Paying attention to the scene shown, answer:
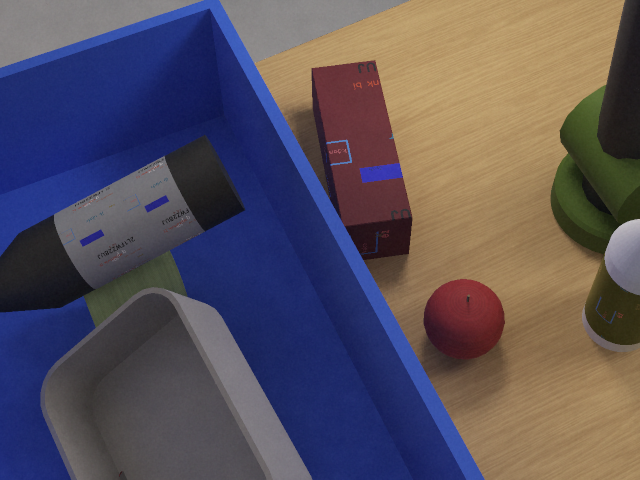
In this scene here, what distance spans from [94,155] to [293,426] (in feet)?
1.24

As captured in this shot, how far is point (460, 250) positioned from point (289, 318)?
19.1 centimetres

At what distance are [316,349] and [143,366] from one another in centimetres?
16.8

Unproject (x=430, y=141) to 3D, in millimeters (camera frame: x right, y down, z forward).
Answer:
(121, -108, 1213)

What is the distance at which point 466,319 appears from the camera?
1019mm

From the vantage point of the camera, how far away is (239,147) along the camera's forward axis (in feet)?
3.96

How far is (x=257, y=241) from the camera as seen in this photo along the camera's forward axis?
45.03 inches

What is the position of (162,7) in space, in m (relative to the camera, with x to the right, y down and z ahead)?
(-0.319, -0.471, 2.248)

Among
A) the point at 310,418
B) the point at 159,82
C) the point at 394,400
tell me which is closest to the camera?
the point at 394,400

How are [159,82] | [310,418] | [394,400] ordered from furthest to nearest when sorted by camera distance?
[159,82], [310,418], [394,400]

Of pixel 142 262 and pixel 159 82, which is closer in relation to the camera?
pixel 142 262

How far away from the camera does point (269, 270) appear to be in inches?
44.29

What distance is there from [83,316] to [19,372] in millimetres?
82

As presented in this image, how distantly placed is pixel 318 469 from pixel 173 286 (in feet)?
0.71

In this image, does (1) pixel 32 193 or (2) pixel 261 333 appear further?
(1) pixel 32 193

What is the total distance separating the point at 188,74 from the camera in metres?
1.16

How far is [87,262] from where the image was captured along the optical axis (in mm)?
953

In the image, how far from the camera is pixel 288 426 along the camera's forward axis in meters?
1.03

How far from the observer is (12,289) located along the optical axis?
96.1 centimetres

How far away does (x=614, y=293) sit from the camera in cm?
100.1

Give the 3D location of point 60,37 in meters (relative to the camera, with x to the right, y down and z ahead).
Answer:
(-0.516, -0.403, 2.208)

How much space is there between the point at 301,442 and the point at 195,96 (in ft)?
1.29

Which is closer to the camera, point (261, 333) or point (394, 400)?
point (394, 400)
